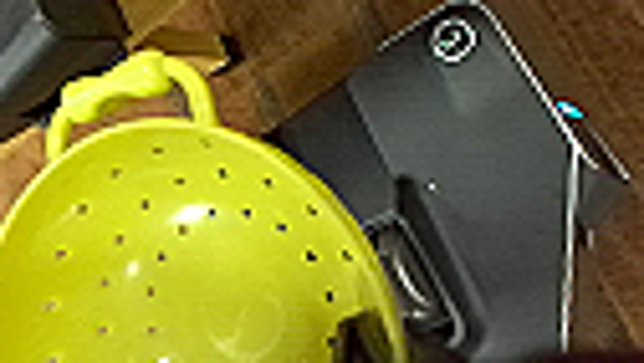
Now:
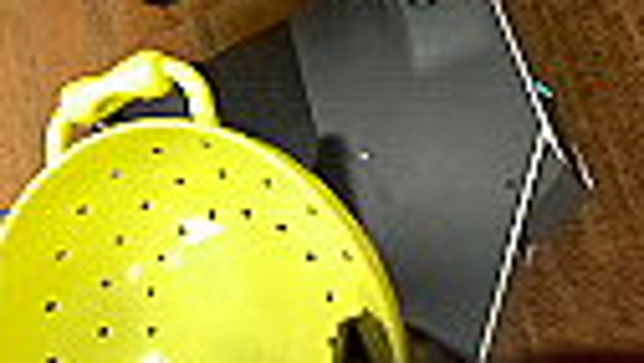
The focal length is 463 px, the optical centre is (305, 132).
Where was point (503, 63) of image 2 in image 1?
[529, 100]
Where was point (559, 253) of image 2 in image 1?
[620, 227]
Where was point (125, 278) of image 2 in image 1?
moved
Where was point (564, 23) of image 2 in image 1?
[582, 28]
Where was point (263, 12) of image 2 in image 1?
[313, 63]
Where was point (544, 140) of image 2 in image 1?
[575, 157]
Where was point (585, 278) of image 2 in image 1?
out of view
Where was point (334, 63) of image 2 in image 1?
[393, 118]
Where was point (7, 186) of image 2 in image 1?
hidden
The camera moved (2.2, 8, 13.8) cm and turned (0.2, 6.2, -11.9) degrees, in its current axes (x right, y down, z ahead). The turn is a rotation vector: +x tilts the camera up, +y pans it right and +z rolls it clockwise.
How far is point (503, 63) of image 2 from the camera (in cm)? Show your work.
Same point in image 1: (529, 100)
Lens distortion: small
Without the rotation = (529, 100) rotated by (-0.2, -6.2, 11.9) degrees = (472, 143)
Shift in y = 143 - 63 = 80 px
Pixels from centre = 143 - 132 = 11 px
Depth = (focal length × move down - pixels from centre × move ahead) / shift = (463 × 8 - 11 × 13.8) / 80 = (3704 - 151.8) / 80 = 3552.2 / 80 = 44.4 cm
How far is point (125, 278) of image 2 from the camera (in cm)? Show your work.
Same point in image 1: it moved, so can't triangulate
Estimated depth ≈ 15.4 cm
